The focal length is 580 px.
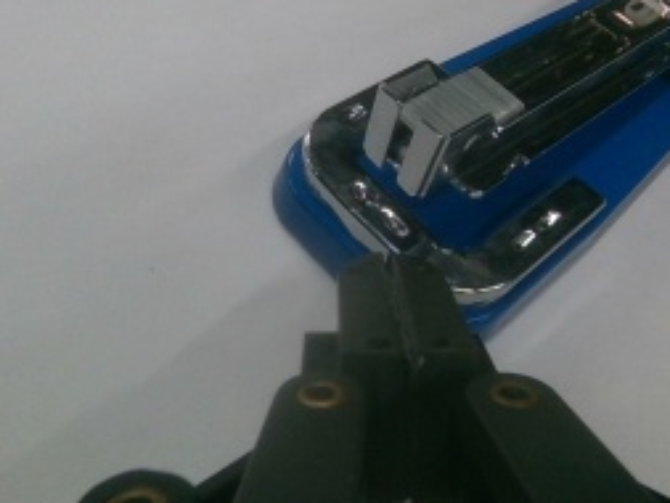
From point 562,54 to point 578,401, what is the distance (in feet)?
0.23

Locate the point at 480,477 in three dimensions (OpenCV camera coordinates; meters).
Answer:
(0.016, 0.025, 0.064)

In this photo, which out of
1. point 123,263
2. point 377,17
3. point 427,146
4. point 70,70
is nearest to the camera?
point 427,146

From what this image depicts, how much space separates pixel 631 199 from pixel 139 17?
0.436ft

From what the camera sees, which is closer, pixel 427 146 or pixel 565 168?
pixel 427 146

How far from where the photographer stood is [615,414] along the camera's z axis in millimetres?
112

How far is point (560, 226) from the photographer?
116 mm

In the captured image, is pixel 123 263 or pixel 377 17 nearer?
pixel 123 263

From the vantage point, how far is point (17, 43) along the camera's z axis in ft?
0.46

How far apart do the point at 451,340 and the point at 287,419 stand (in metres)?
0.02

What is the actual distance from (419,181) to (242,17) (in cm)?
9.0

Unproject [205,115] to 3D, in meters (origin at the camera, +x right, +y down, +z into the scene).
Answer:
(-0.031, -0.032, 0.137)

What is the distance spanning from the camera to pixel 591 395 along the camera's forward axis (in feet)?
0.37

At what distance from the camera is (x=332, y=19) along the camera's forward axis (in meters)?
0.16

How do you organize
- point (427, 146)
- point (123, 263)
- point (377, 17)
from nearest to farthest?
point (427, 146) → point (123, 263) → point (377, 17)

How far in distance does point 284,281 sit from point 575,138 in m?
0.07

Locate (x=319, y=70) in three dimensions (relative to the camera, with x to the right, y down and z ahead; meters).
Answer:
(-0.004, -0.048, 0.152)

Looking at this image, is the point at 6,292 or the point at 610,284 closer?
the point at 6,292

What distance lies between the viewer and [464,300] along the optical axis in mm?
106

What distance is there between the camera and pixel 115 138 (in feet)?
0.42

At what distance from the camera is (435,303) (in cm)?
8.1

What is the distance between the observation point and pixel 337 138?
0.381 ft

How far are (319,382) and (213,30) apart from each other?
0.385 feet
